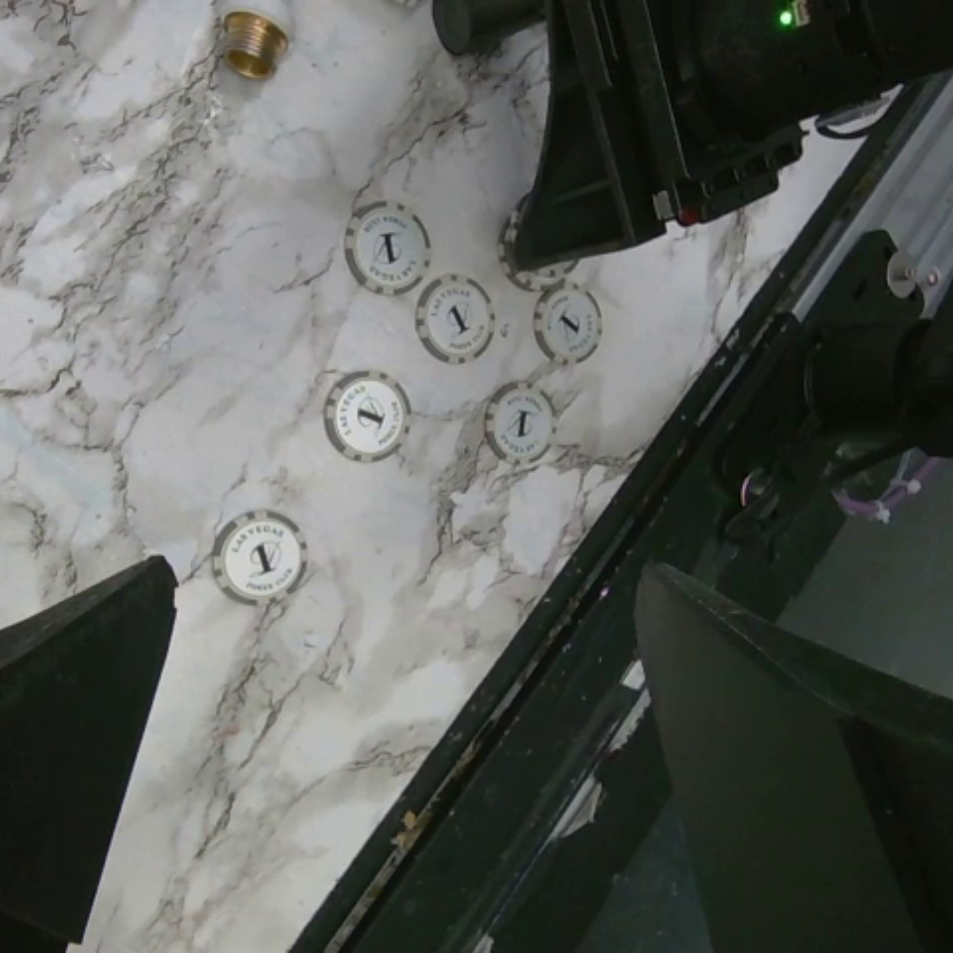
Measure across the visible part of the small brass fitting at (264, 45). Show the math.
Physical size ~ 2.3 cm
Opposite edges: (225, 42), (288, 47)
Size in the image = sqrt((288 - 225)**2 + (47 - 42)**2) = 63 px
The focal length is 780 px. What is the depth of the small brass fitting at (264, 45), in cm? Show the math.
Distance from the camera = focal length * physical size / size in the image = 780 * 2.3 / 63 = 28.5 cm
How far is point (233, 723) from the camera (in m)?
0.33
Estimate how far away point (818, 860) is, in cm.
8.1
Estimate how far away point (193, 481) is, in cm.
31.3
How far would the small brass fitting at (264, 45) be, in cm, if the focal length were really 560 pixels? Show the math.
Distance from the camera = focal length * physical size / size in the image = 560 * 2.3 / 63 = 20.4 cm
